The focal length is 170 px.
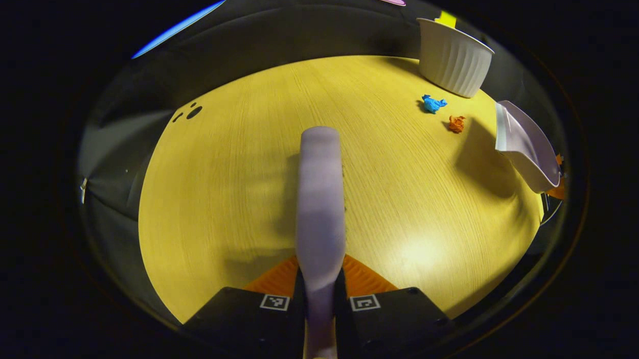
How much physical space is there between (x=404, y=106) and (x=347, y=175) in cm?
18.6

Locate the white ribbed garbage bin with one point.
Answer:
(454, 58)

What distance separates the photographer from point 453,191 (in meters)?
0.153

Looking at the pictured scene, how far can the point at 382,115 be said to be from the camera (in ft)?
0.719

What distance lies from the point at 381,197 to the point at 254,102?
0.955 feet

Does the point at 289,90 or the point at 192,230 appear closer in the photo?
the point at 192,230

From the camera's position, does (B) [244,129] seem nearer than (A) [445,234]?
No

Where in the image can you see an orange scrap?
(456, 123)

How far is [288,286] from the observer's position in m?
0.084

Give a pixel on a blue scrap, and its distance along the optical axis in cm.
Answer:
(433, 103), 20.8 cm

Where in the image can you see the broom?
(321, 199)

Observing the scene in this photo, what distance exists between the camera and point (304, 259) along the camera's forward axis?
102mm

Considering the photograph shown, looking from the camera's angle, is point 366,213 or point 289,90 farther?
point 289,90

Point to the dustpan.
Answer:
(525, 147)

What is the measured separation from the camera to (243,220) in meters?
0.165

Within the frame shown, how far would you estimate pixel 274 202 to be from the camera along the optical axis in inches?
6.76

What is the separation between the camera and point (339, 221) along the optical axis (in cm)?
11.4

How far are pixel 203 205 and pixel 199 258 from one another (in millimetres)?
82

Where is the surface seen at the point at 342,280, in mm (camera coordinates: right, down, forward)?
(16, 79, 91)

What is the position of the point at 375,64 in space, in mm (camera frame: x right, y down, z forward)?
(153, -357, 321)

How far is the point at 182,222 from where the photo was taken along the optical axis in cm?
16.7

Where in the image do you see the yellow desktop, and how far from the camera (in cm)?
(221,199), 17.9 cm

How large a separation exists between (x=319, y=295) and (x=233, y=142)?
244mm
